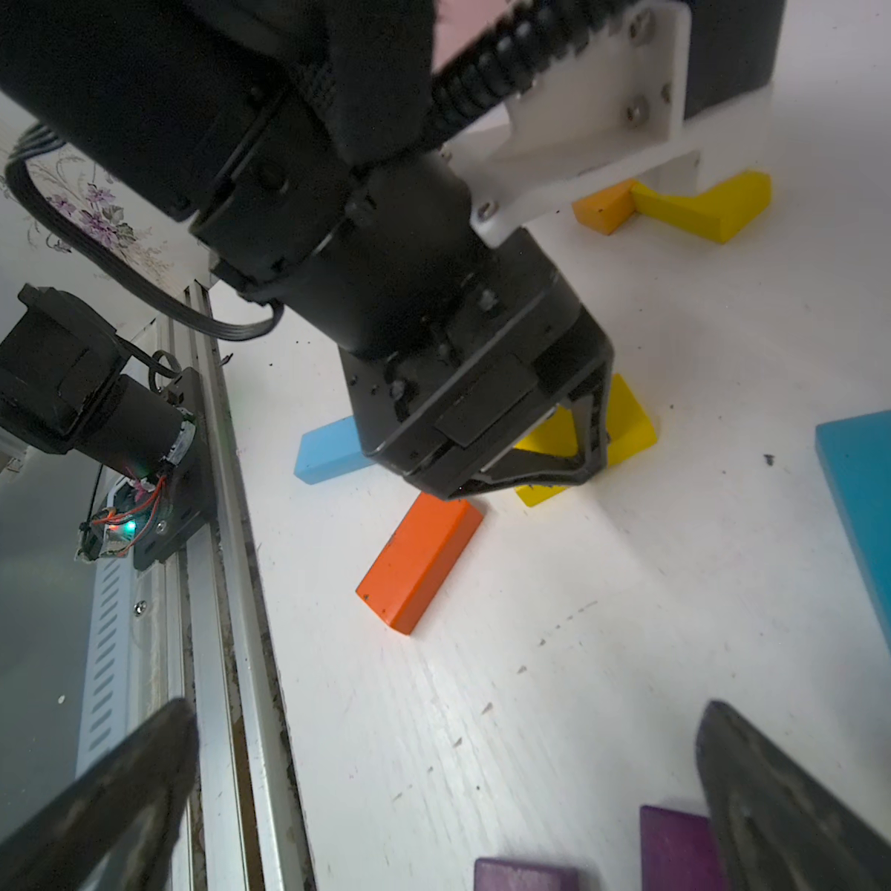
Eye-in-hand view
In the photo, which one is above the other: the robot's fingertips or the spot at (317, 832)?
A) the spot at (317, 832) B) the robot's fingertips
B
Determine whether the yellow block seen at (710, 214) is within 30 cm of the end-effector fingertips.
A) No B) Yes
B
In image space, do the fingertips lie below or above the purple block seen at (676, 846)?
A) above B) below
A
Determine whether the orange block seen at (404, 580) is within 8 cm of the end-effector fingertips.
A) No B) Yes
A
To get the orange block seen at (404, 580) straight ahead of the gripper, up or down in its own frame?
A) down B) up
A
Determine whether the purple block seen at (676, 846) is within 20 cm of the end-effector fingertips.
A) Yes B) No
A
